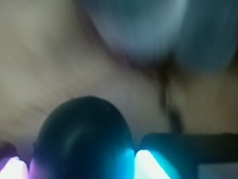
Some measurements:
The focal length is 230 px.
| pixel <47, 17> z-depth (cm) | 8.1 |
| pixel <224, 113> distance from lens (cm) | 9.1 |
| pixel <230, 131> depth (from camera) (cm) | 9.2 |
